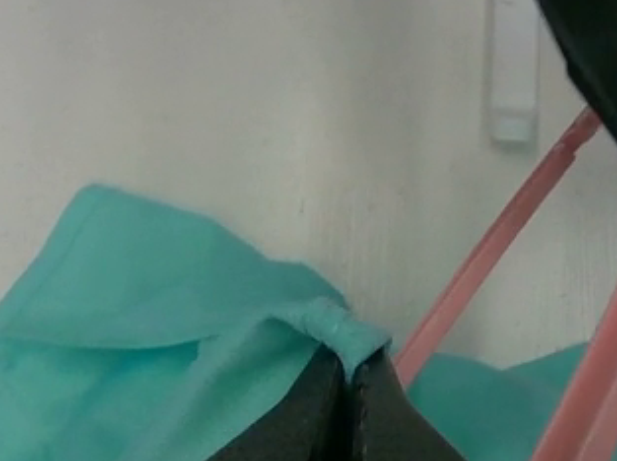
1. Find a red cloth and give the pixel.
This image doesn't seem to have a red cloth in it.
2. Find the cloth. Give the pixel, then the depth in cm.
(x=119, y=337), 49.1 cm
